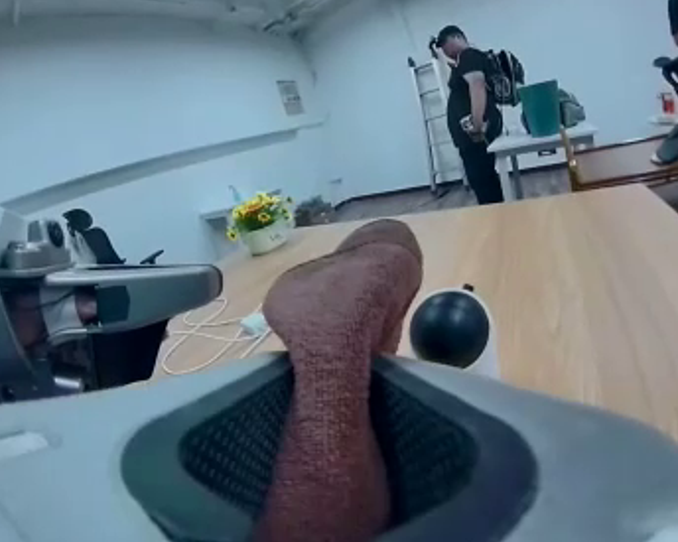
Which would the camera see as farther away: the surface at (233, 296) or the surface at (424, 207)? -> the surface at (424, 207)
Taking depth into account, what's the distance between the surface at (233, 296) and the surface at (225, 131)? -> 314 centimetres
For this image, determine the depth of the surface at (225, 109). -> 305 centimetres
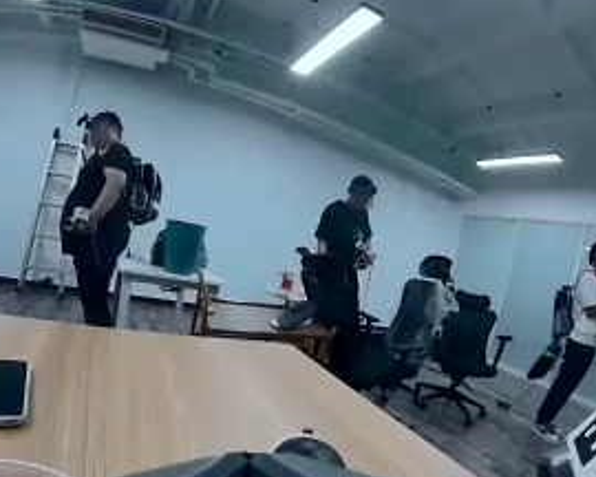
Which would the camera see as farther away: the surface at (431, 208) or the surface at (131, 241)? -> the surface at (431, 208)
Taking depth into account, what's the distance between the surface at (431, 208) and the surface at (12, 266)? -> 635 centimetres
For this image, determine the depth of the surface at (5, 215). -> 294 centimetres
